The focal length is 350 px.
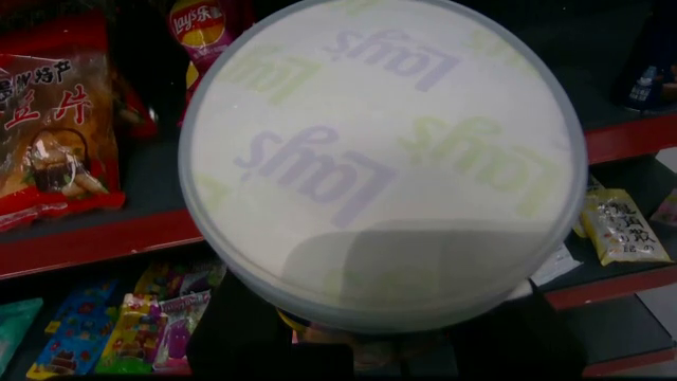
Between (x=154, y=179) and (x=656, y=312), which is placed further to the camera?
(x=656, y=312)

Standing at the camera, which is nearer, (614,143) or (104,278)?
(614,143)

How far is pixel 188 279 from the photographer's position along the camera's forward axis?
78.8 centimetres

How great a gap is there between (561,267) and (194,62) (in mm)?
762

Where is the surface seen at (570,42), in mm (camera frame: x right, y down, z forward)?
(355, -244, 526)

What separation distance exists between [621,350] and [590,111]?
0.91 m

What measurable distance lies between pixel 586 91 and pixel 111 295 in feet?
3.22

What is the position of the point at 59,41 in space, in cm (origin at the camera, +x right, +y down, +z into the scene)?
(-35.8, -20.2, 43.0)

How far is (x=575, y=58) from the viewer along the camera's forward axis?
1.599ft

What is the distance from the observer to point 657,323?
1.00 m

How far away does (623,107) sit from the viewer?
0.40m

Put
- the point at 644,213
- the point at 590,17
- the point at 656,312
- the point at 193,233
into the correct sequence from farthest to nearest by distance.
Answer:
the point at 656,312, the point at 644,213, the point at 590,17, the point at 193,233

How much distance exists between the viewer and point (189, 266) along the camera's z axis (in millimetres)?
823

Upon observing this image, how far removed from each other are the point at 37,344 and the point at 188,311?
377 millimetres

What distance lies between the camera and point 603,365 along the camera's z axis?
37.72 inches

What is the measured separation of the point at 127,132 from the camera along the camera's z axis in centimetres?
49.4

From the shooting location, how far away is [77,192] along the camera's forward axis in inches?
15.16

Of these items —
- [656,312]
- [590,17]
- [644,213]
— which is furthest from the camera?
[656,312]

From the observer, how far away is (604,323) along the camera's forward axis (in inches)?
39.72

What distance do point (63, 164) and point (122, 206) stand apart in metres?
0.08

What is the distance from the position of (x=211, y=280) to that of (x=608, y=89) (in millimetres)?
787

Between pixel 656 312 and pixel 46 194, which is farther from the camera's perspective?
pixel 656 312

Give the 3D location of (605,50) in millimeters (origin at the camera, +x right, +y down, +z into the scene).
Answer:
(383, -218, 493)
